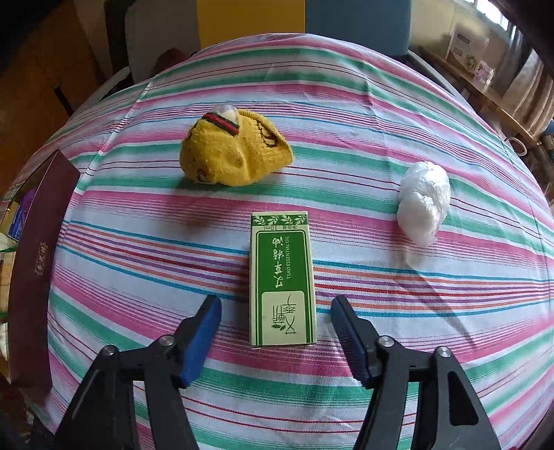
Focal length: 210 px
Prompt: Looking at the green carton, how wide is it?
Response: Edge to edge, the green carton spans 1.2 inches.

